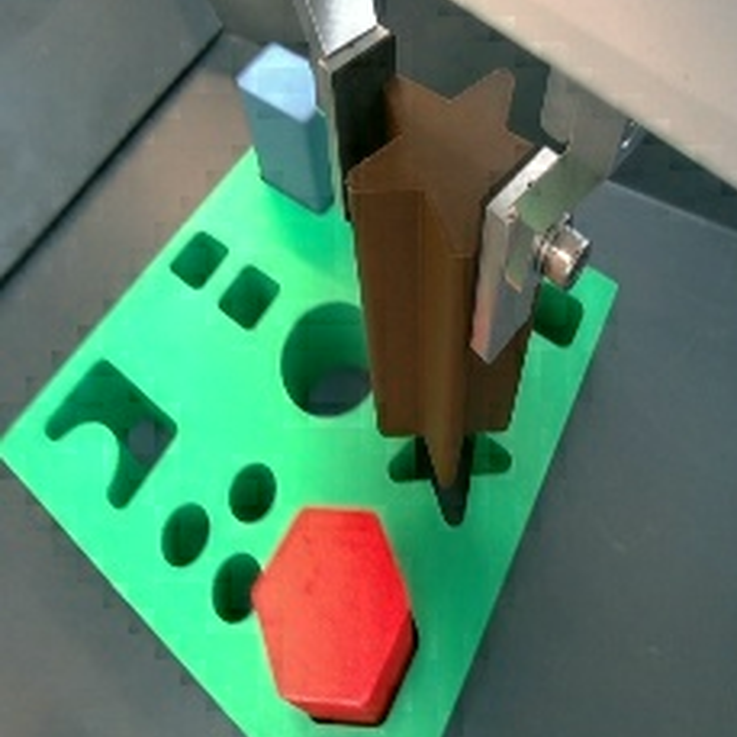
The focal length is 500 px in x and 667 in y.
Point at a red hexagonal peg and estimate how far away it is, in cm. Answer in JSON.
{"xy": [333, 609], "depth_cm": 15.9}
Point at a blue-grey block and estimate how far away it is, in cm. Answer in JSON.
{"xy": [288, 127], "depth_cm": 26.7}
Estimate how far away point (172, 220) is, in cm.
37.1
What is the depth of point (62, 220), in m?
0.375
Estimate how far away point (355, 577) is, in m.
0.163
